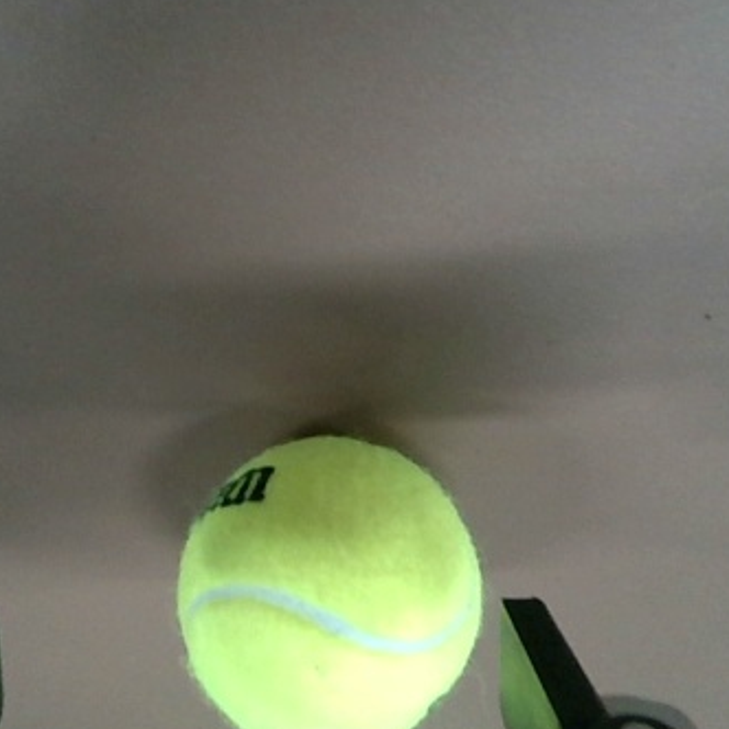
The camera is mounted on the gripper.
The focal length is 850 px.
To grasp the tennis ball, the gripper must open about 0.067 metres.
